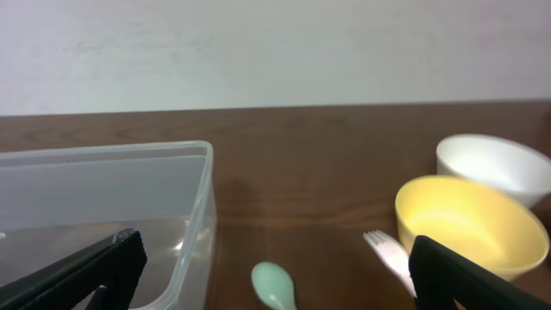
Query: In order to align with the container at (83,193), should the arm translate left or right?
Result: Left
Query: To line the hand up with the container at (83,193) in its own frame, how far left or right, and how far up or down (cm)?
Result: 21.9 cm left, 10.2 cm down
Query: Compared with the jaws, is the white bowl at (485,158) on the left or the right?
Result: Right
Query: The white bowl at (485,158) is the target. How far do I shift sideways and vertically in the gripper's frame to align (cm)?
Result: 28.7 cm right, 9.2 cm down
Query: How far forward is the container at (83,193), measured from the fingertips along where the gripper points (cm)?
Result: 19.7 cm
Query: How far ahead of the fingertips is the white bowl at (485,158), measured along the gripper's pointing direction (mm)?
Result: 271 mm
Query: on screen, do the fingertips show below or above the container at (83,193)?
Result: Below
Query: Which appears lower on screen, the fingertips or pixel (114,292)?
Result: Pixel (114,292)
